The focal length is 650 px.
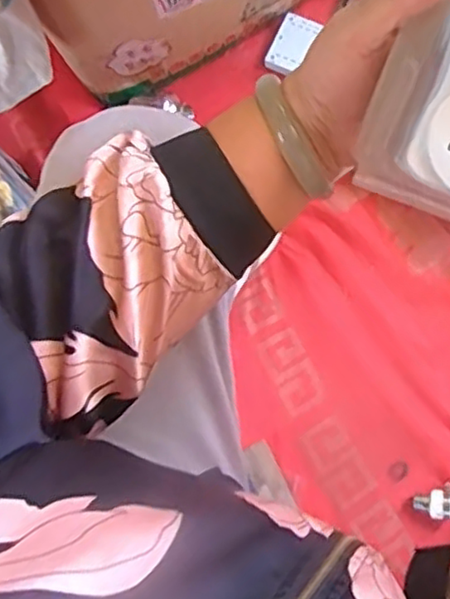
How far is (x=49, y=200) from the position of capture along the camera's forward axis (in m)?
0.354

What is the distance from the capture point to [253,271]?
2.861ft

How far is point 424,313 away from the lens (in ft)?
2.734

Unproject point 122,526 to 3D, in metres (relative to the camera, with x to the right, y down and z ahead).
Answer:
(-0.038, 0.086, 0.284)

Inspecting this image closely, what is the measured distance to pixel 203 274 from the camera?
1.129ft

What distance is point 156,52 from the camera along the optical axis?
801 millimetres

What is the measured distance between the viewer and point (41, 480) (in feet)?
0.966

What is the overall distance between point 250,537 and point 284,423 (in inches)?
20.69

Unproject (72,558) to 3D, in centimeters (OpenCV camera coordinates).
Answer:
(-5.2, 8.8, 26.0)

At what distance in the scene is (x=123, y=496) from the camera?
0.992ft

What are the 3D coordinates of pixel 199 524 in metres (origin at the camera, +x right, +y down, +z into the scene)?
(-0.009, 0.093, 0.304)

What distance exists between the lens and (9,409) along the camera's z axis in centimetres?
32.0

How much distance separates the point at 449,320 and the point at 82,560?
66.7 cm

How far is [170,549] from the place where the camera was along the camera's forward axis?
0.288m

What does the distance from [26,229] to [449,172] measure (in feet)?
0.696
